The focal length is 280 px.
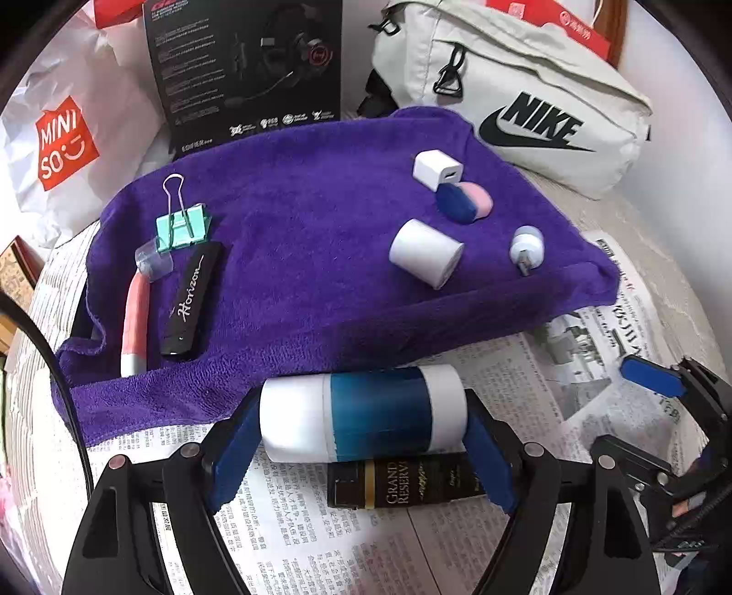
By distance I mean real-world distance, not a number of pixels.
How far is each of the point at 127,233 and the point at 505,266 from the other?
285 mm

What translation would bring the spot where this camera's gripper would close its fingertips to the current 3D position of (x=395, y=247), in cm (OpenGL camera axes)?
(1.8, 7.2, -1.3)

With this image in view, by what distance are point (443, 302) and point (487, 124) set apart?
0.24 metres

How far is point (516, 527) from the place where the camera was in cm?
4.4

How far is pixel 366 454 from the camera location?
9.4cm

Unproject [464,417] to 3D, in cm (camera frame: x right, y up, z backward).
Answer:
(3.7, -3.6, -9.4)

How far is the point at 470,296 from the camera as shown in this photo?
0.11 m

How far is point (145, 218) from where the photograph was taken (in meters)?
0.18

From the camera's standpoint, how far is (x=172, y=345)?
0.12 metres

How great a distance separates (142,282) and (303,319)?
0.371ft

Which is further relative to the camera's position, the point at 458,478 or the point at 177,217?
the point at 177,217

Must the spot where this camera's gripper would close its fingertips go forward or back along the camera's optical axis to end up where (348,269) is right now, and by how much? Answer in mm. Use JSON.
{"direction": "forward", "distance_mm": 31}

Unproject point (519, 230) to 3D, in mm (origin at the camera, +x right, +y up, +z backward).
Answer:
(107, 60, -164)

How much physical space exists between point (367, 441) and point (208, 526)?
60 millimetres

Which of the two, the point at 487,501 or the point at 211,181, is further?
the point at 211,181

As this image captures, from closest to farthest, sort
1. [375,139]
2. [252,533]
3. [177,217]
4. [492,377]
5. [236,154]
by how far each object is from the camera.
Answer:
[252,533]
[492,377]
[177,217]
[236,154]
[375,139]

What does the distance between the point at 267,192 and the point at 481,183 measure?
0.595 feet

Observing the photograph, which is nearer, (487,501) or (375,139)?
(487,501)

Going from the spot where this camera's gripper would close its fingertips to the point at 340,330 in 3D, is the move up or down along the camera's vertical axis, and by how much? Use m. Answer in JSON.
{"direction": "up", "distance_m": 0.030}

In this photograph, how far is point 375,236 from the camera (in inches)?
6.94

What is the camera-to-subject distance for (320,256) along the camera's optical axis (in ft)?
0.55

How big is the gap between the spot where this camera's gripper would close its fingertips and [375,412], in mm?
38

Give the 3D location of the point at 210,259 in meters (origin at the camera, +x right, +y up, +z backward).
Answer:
(-0.092, 0.036, -0.152)

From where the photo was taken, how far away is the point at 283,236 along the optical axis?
0.17 m

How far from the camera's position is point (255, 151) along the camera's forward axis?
0.661 ft

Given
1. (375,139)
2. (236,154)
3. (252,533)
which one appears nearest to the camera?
(252,533)

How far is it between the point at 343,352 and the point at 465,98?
27.9cm
